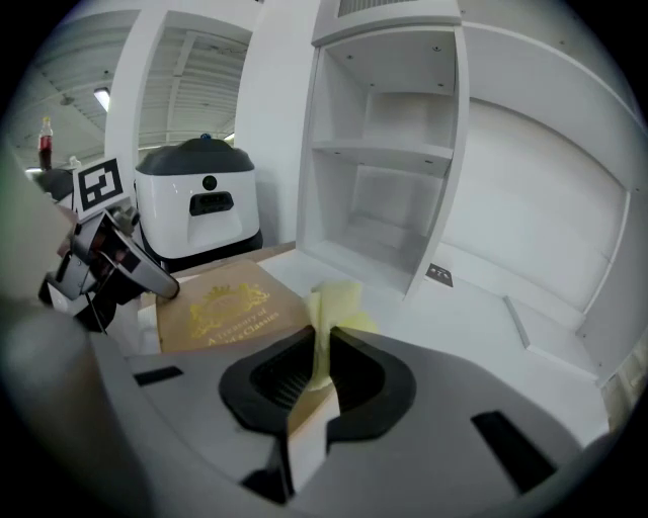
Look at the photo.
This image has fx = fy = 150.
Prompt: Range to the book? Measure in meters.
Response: 0.145 m

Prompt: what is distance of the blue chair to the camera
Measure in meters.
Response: Not visible

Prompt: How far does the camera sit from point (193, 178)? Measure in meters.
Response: 0.388 m

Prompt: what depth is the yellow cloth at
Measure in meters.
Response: 0.104 m

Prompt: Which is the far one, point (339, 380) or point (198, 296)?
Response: Point (198, 296)

